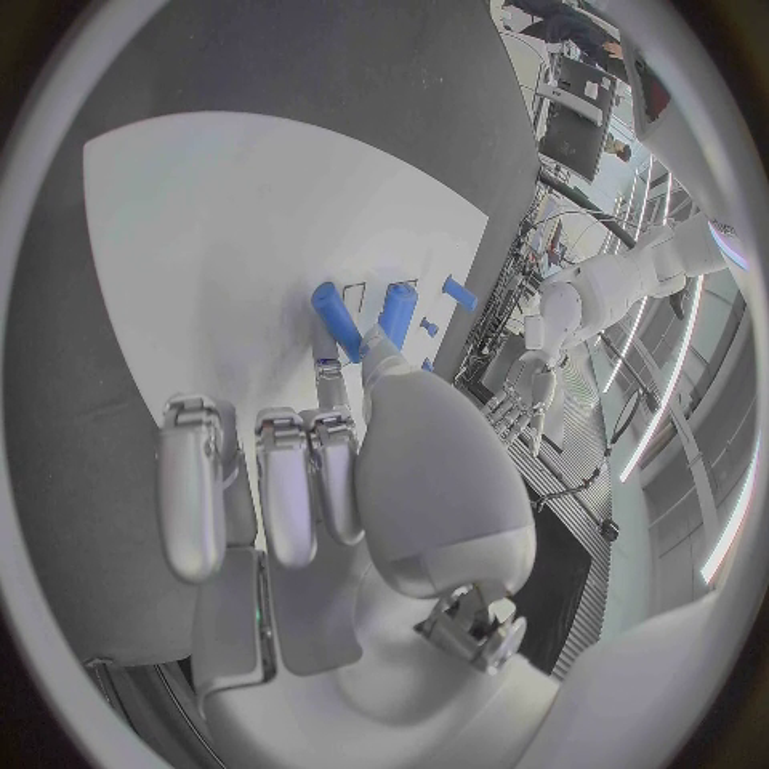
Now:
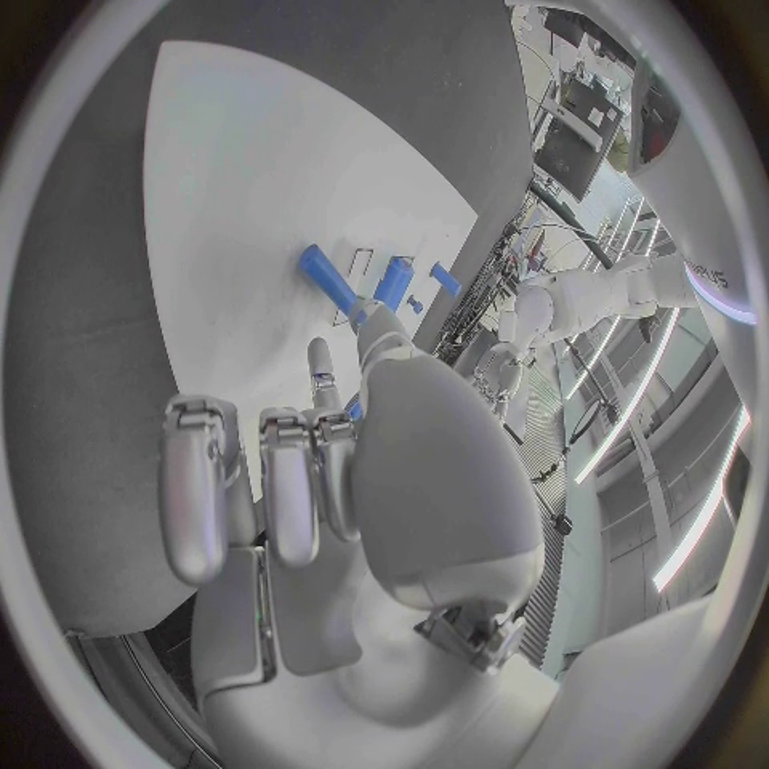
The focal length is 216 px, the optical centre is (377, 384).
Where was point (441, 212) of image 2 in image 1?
[444, 223]
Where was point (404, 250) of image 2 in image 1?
[405, 274]
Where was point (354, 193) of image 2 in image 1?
[332, 224]
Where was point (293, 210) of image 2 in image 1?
[261, 261]
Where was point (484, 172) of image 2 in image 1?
[487, 170]
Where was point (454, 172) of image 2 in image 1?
[451, 176]
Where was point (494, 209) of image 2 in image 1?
[504, 208]
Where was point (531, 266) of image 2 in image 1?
[551, 260]
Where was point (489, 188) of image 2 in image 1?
[495, 186]
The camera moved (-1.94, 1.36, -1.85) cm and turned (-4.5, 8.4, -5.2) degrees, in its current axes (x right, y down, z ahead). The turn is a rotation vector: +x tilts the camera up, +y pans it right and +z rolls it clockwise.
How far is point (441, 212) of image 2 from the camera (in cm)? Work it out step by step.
Same point in image 1: (444, 223)
Lens distortion: too large to triangulate
Depth by eye ≈ 20.6 cm
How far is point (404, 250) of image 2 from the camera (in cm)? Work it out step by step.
Same point in image 1: (405, 274)
Lens distortion: too large to triangulate
Depth by eye ≈ 20.0 cm
